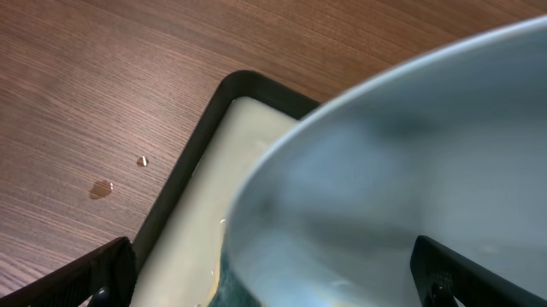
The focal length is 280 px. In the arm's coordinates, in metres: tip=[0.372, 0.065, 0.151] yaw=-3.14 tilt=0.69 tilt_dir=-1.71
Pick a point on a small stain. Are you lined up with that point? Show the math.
Small stain: pixel (103, 187)
Where the gripper would land if it went straight down: (251, 230)
Error right in the image ≈ -0.132 m
Error up in the image ≈ 0.035 m
Image right, in the arm's axes = (cos(yaw), sin(yaw)) = (cos(-3.14), sin(-3.14)) = (-1.000, -0.002)
Image up, in the arm's axes = (-sin(yaw), cos(yaw)) = (0.002, -1.000)
Move = error right * image right + error up * image up = -0.132 * (-1.000, -0.002) + 0.035 * (0.002, -1.000) = (0.132, -0.035) m
Target = tip + move = (0.372, 0.065) + (0.132, -0.035) = (0.504, 0.030) m
Length of the move = sqrt(0.132^2 + (-0.035)^2) = 0.137 m
Lined up (within 0.02 m)? 0.137 >= 0.02, so no
